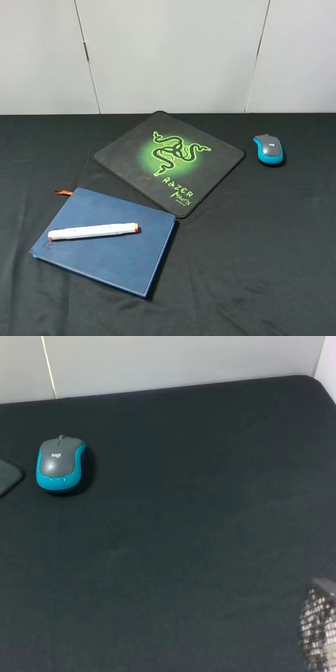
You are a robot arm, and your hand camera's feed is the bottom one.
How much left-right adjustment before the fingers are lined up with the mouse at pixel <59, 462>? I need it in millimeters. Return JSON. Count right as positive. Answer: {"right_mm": -65}
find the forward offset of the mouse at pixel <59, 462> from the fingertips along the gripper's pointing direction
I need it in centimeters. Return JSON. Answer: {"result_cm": 37.9}
